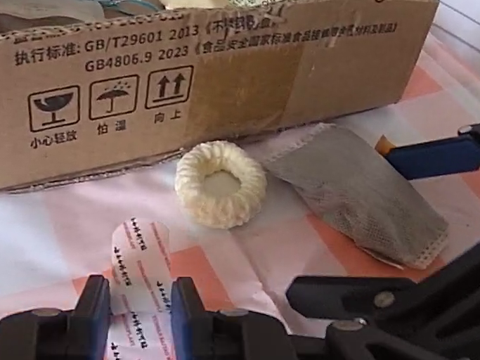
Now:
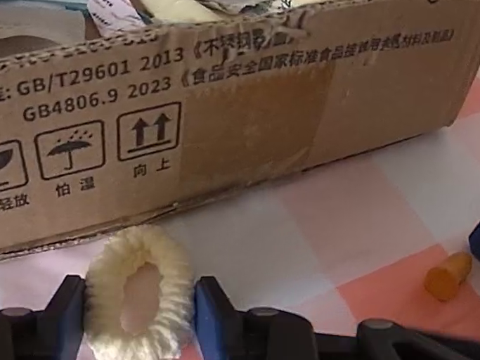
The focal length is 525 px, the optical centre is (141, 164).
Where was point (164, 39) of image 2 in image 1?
[187, 18]
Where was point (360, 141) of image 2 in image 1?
[321, 109]
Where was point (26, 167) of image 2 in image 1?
[79, 108]
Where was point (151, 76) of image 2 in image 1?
[175, 44]
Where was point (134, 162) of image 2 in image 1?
[156, 110]
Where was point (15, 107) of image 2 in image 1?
[81, 60]
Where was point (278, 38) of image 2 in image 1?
[264, 22]
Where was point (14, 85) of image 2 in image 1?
[83, 43]
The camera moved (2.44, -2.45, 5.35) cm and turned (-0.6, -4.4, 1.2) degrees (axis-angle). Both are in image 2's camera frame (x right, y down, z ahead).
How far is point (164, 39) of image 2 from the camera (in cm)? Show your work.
Same point in image 1: (187, 18)
Lens distortion: small
Corrected for the turn = (187, 18) rotated by (0.6, 4.4, -1.2) degrees = (225, 9)
Parallax in x = 225 - 164 = 61 px
Pixels from centre = 225 - 141 = 84 px
Depth = (focal length * move right - pixels from centre * move ahead) / parallax = (525 * 2.44 - 84 * 5.35) / 61 = (1281 - 449.4) / 61 = 831.6 / 61 = 13.6 cm
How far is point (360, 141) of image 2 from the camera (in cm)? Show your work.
Same point in image 1: (321, 109)
Lens distortion: too large to triangulate
Estimated depth ~ 20.3 cm
